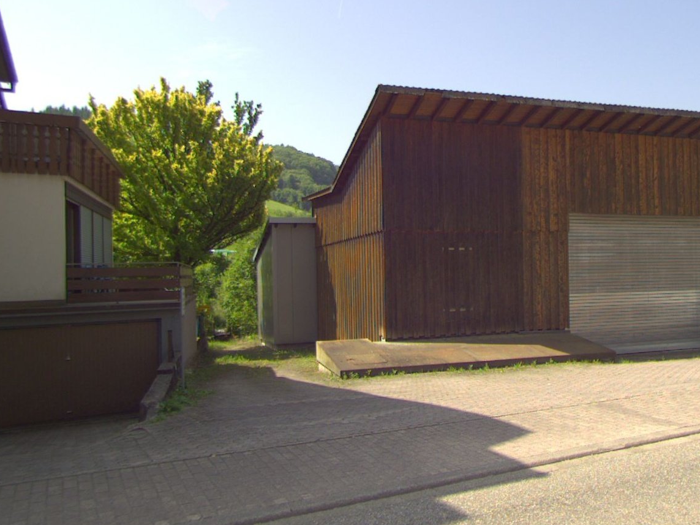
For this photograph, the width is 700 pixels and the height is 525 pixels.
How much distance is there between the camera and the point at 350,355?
1435cm

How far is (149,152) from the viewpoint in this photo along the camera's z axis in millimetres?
25759

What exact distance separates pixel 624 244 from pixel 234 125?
52.9 feet

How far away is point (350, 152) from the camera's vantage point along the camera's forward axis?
1894 centimetres

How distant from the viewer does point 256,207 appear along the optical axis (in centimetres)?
2799

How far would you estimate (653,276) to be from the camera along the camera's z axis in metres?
18.8

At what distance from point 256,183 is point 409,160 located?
34.2ft

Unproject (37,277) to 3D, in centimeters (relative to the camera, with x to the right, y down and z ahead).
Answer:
(-655, 32, 1348)

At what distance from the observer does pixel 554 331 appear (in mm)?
16798

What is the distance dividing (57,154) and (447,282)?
9933 millimetres

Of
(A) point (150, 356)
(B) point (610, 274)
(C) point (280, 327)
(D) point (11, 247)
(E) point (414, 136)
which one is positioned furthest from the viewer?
(C) point (280, 327)

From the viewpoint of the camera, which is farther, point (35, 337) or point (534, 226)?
point (534, 226)

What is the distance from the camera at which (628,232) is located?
18.7 m

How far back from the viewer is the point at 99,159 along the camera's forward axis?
17606 mm

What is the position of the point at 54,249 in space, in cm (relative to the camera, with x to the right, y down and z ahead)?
(-628, -27, 1360)

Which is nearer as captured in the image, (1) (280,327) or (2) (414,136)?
(2) (414,136)

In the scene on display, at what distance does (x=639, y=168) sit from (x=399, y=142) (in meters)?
8.02

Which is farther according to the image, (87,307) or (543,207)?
(543,207)

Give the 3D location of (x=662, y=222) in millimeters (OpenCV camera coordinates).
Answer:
(10344, -1264, 19036)

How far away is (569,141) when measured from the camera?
58.2ft

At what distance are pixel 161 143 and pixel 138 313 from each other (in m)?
12.2

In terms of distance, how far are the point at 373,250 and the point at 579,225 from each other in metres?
6.64

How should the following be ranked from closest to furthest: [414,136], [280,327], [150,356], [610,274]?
[150,356], [414,136], [610,274], [280,327]
